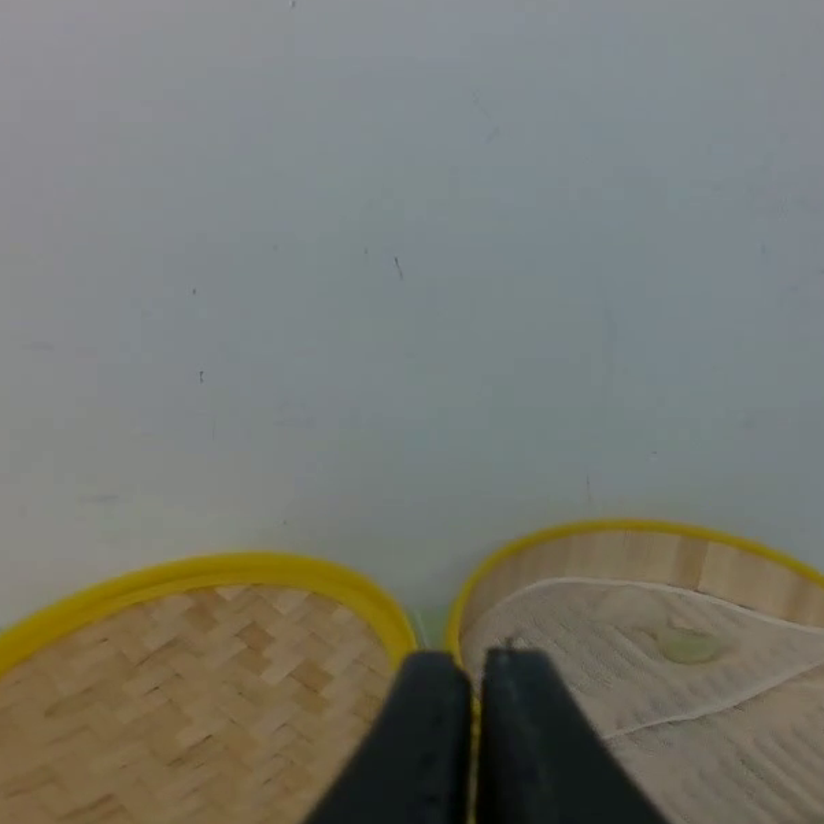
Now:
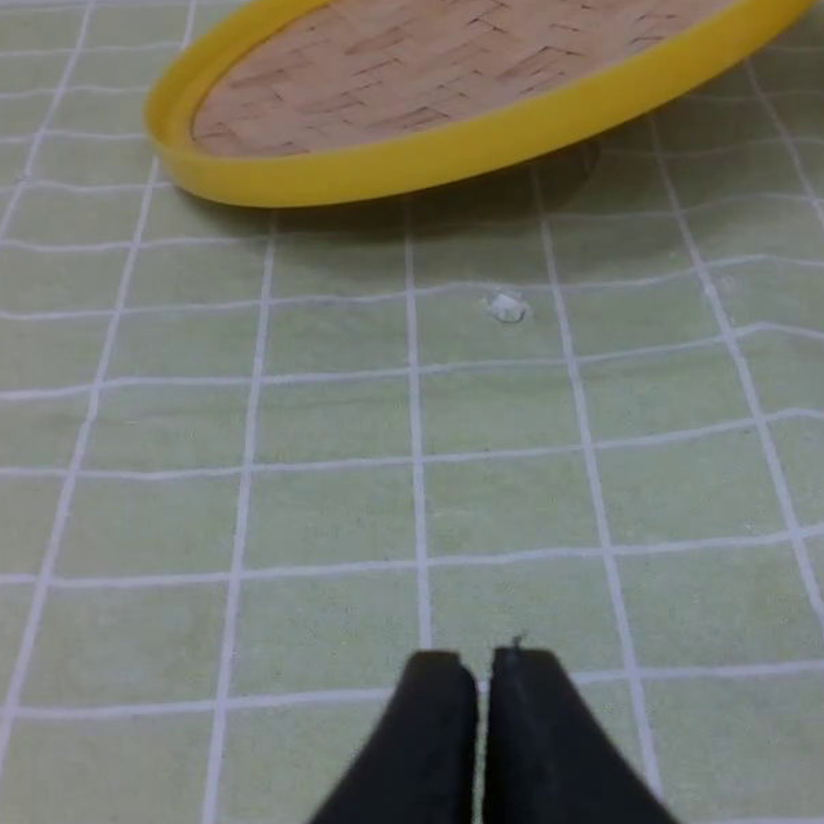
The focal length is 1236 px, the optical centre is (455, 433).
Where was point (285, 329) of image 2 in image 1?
out of view
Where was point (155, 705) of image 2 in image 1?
out of view
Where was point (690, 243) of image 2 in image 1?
out of view
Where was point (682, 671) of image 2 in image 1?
out of view
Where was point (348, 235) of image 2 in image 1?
out of view
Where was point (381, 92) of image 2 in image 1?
[75, 768]
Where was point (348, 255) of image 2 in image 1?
out of view
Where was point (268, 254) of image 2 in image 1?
out of view
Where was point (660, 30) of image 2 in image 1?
[293, 751]
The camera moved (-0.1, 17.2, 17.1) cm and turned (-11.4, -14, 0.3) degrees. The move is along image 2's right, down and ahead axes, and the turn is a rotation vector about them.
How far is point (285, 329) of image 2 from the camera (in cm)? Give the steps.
Same point in image 1: out of view, so can't triangulate
Estimated depth ≈ 39.4 cm
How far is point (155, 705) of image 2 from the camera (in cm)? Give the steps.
Same point in image 1: out of view, so can't triangulate
Estimated depth ≈ 28.7 cm
